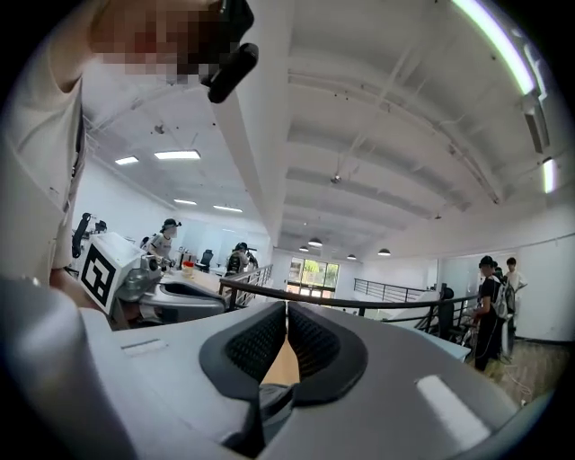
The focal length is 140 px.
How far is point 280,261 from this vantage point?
713.0 cm

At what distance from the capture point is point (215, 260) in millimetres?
5183

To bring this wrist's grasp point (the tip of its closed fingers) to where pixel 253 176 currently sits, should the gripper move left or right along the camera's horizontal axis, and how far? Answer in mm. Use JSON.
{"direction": "left", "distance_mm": 362}

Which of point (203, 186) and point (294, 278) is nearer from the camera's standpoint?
point (203, 186)

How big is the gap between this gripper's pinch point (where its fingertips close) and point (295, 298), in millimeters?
1336

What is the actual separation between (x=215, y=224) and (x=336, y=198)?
16.709 feet

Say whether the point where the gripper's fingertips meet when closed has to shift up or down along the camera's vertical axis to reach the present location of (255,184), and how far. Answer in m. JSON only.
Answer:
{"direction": "up", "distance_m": 0.630}

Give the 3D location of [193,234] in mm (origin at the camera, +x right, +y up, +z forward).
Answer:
(-4178, -90, 5379)

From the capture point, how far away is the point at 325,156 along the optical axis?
2707 millimetres

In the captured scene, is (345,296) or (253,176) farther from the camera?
(345,296)

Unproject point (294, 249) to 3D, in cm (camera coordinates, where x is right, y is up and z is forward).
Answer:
(36.6, -92.3, 717.2)

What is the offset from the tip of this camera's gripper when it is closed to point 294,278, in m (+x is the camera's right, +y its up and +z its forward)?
(0.372, -2.390, 6.884)

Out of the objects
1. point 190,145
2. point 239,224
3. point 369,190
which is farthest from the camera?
point 239,224

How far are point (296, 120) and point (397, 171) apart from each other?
7.552 ft

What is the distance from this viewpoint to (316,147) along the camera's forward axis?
7.693 ft

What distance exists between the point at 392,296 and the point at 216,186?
873.1cm

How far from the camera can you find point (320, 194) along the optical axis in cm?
429.5

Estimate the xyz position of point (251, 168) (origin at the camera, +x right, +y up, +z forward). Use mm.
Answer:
(-364, 640, 1272)

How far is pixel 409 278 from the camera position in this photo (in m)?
4.181

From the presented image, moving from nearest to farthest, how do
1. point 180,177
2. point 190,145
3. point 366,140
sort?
point 366,140
point 190,145
point 180,177

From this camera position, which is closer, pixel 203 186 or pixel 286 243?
pixel 203 186

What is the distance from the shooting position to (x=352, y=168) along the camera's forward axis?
2818 mm

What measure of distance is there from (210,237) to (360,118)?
6244 mm

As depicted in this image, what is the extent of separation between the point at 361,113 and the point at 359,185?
220.3 centimetres

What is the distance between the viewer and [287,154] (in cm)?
284.1

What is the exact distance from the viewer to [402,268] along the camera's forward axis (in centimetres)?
467.2

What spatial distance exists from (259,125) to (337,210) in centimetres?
445.4
